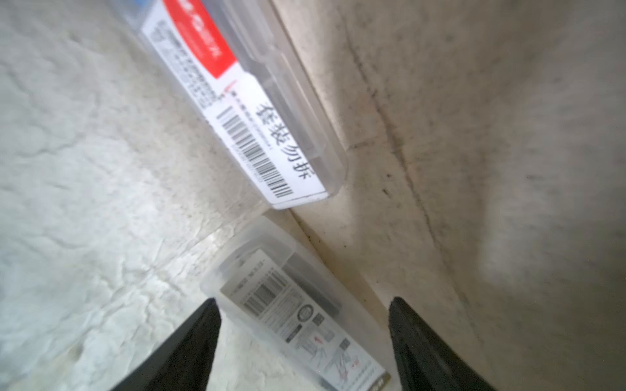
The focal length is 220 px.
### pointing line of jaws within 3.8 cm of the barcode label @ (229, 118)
no

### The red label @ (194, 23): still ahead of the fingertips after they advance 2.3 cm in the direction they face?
no

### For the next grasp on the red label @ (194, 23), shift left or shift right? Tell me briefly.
Left for the red label @ (194, 23).

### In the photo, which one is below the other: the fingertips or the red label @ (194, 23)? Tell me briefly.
The fingertips appear below the red label @ (194, 23) in the photo.

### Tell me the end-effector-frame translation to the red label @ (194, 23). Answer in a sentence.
Shift 3.2 cm left, 10.0 cm up and 1.1 cm forward.

